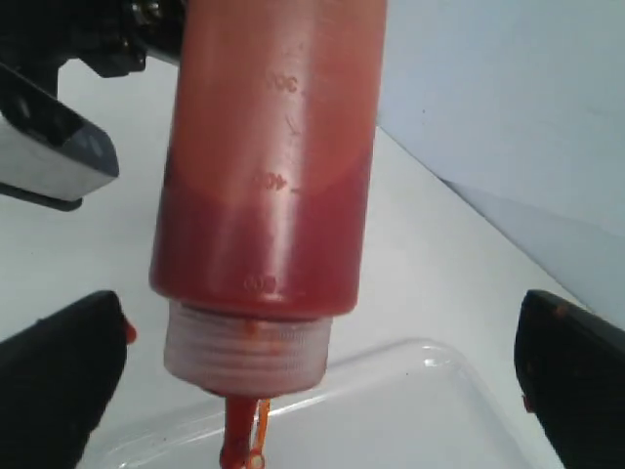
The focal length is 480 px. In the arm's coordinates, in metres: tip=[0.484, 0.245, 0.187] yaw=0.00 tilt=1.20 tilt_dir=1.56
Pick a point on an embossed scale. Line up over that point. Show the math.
Embossed scale: at (269, 181)
Spot straight below the gripper: (318, 350)
Error right in the image ≈ -0.014 m
Error up in the image ≈ 0.022 m
Image right, in the arm's axes = (cos(yaw), sin(yaw)) = (cos(0.00), sin(0.00)) = (1.000, 0.000)
Image up, in the arm's axes = (-sin(yaw), cos(yaw)) = (0.000, 1.000)
Move = error right × image right + error up × image up = -0.014 × (1.000, 0.000) + 0.022 × (0.000, 1.000) = (-0.014, 0.022) m
New position = tip + move = (0.484, 0.245) + (-0.014, 0.022) = (0.470, 0.267) m
Length of the move = √((-0.014)² + 0.022²) = 0.026 m
Lined up already (within 0.02 m)? 0.026 ≥ 0.02, so no
